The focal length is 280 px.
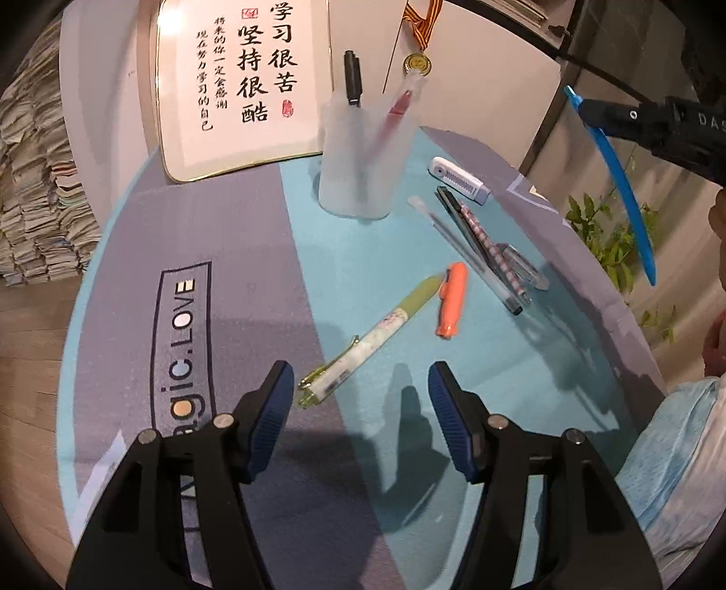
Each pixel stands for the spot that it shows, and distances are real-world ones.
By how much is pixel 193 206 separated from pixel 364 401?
0.680 ft

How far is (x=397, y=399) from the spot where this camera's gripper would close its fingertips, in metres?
0.028

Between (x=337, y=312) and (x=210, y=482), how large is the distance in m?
0.126

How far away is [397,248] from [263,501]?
0.622ft

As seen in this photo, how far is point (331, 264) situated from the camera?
190 millimetres

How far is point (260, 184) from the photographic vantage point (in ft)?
0.763

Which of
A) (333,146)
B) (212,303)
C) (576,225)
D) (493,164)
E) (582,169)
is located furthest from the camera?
(582,169)

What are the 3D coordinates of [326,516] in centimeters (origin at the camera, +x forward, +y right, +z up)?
(9.6, -1.7, -9.9)

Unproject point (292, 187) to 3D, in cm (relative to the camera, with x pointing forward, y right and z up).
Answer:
(23.8, -6.7, 10.0)

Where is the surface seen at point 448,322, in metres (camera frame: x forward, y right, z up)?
(0.169, 0.052, -0.016)

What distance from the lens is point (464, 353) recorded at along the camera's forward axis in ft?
0.542

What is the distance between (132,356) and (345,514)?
0.467 feet

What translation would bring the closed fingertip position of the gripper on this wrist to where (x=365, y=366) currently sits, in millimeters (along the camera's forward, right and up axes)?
(18, 1, -4)

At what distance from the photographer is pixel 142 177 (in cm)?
21.2

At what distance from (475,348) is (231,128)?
11.34 inches

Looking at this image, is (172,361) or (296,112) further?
(296,112)

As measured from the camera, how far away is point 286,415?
0.329 ft

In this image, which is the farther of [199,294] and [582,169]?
[582,169]

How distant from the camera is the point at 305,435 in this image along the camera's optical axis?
11.9 centimetres

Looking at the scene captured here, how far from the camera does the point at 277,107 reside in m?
0.229

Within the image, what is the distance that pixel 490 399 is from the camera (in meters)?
0.148

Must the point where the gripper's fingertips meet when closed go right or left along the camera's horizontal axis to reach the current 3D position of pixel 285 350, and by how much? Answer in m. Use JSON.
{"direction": "left", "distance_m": 0.043}

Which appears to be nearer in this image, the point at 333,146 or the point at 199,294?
the point at 199,294

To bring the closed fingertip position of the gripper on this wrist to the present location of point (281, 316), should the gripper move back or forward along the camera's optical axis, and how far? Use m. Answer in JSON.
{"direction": "forward", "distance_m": 0.027}

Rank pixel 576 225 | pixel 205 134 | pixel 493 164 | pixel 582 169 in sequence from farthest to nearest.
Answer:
pixel 582 169
pixel 576 225
pixel 493 164
pixel 205 134

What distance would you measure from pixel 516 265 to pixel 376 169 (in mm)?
150

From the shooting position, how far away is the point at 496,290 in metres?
0.207
